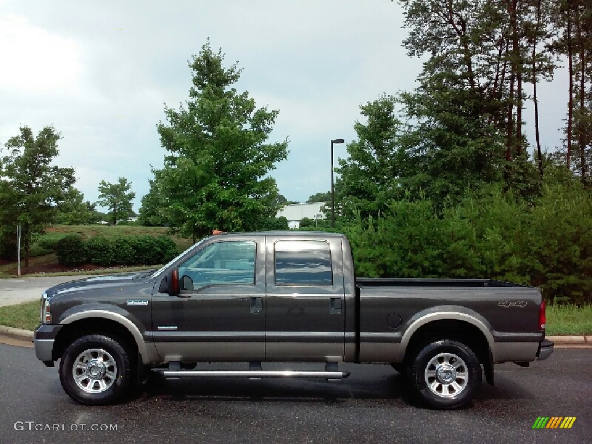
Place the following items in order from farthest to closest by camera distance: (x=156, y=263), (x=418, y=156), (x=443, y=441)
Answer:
(x=156, y=263) > (x=418, y=156) > (x=443, y=441)

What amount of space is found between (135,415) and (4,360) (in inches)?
145

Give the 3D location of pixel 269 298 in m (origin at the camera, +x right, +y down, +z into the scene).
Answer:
(-0.28, 0.82, 5.46)

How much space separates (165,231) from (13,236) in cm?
1490

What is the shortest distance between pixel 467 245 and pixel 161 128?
1652 cm

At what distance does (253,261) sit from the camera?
18.6 feet

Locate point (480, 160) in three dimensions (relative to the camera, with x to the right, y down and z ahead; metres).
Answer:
(9.57, -3.19, 26.30)

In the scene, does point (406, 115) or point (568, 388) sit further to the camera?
point (406, 115)

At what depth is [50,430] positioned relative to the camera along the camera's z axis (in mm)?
4719

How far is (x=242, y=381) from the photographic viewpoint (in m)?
6.67

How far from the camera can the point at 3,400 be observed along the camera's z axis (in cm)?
564

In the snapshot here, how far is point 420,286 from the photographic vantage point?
6023 millimetres

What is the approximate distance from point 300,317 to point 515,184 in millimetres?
24457

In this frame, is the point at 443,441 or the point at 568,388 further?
the point at 568,388

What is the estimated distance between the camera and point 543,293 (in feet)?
41.5

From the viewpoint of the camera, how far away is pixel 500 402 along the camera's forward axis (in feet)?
18.7

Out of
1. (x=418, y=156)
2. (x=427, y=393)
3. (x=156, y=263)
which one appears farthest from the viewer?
(x=156, y=263)

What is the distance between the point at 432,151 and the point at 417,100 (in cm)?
310

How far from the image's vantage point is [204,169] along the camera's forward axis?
21625 mm

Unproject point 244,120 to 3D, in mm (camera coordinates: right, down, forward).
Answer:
(-2415, -4736, 23703)

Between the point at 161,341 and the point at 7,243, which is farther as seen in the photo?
the point at 7,243

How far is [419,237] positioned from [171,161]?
16380 mm

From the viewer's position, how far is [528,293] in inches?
213
